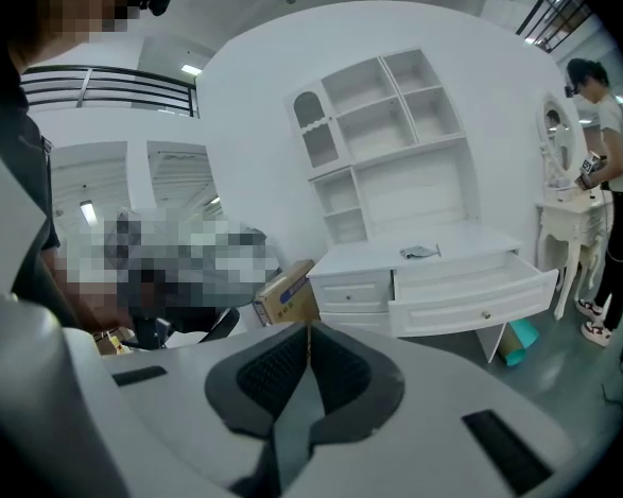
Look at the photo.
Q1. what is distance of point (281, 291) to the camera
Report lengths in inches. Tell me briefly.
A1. Somewhere near 39.5 inches.

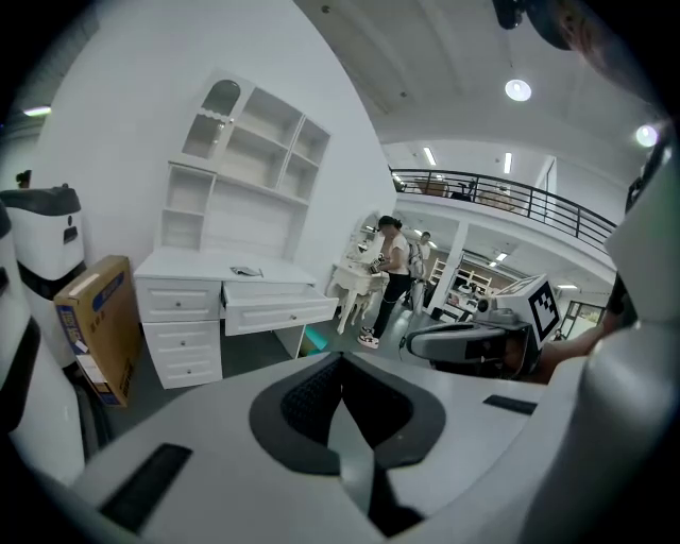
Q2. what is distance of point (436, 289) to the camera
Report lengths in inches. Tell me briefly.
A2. Somewhere near 140.9 inches.

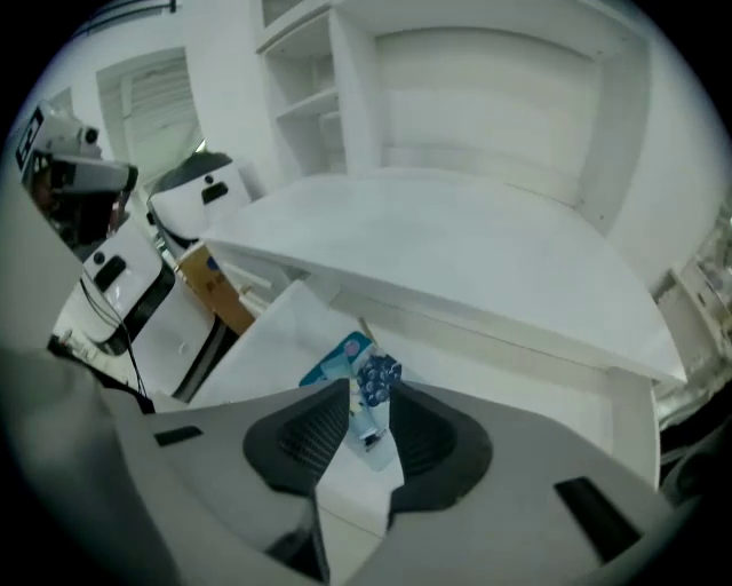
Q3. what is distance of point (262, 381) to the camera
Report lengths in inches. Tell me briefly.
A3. Somewhere near 7.6 inches.

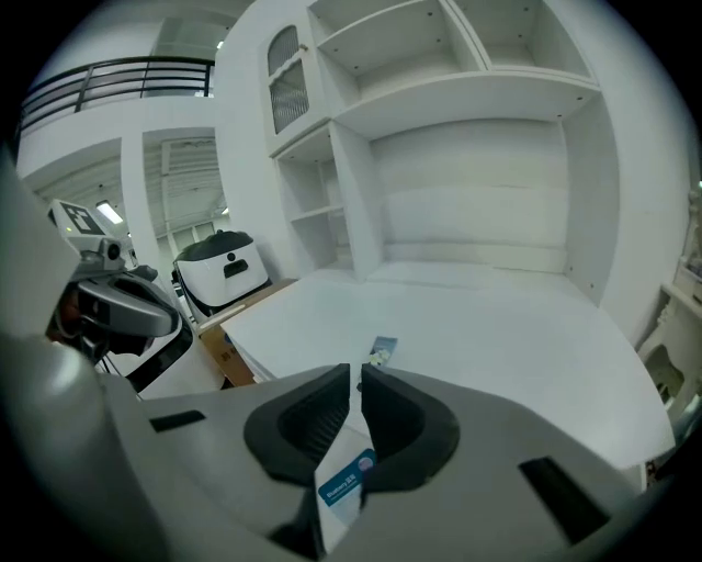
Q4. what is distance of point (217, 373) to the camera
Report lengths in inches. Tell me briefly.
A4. Somewhere near 29.1 inches.

